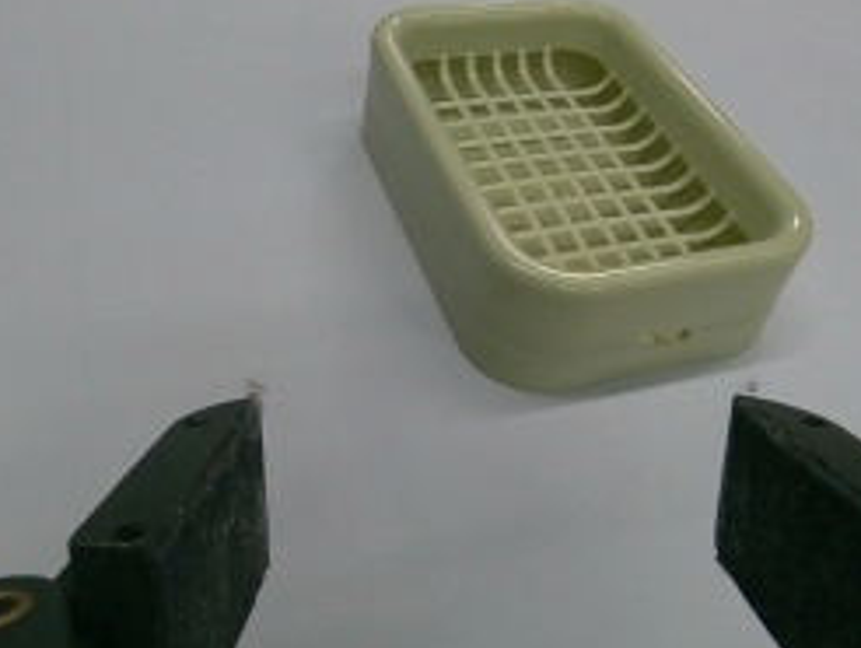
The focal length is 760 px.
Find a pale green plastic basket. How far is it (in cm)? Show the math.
Position in the image: (610, 229)
Endpoints: (419, 252), (716, 110)
Size in the image = √((716 - 419)² + (252 - 110)²) = 329 px
Physical size ≈ 9.0 cm
Depth = focal length · physical size / size in the image = 760 · 9.0 / 329 = 20.8 cm
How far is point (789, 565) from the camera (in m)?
0.087
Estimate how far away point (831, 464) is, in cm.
8.2
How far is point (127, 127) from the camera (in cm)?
22.6
